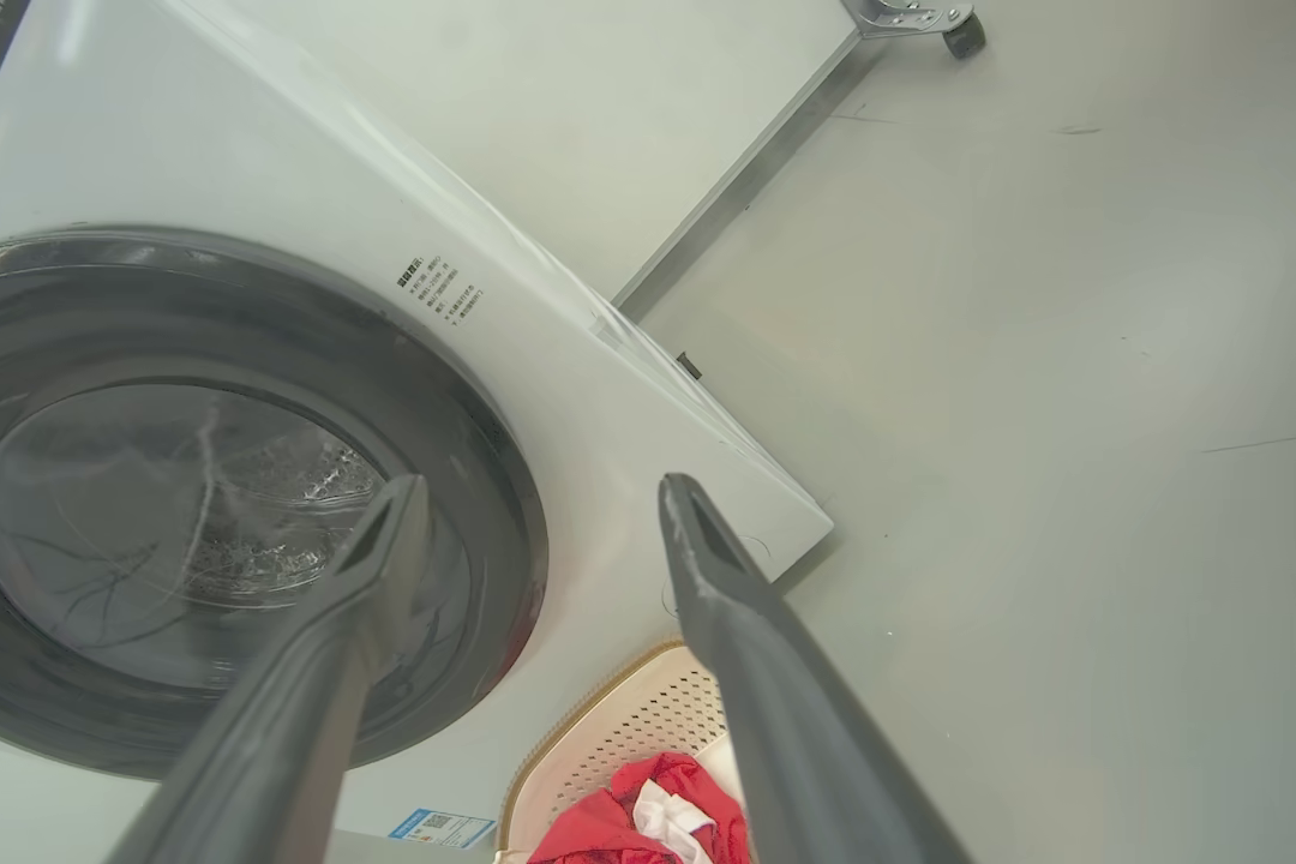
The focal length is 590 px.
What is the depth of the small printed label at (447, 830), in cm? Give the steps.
Physical size ≈ 10.1 cm
Edges: (403, 823), (484, 836)
Apparent size = √((484 − 403)² + (836 − 823)²) = 82 px
Depth = focal length × physical size / apparent size = 590 × 10.1 / 82 = 72.7 cm
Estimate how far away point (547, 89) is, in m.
0.847
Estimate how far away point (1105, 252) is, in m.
0.503
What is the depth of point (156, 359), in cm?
35.8
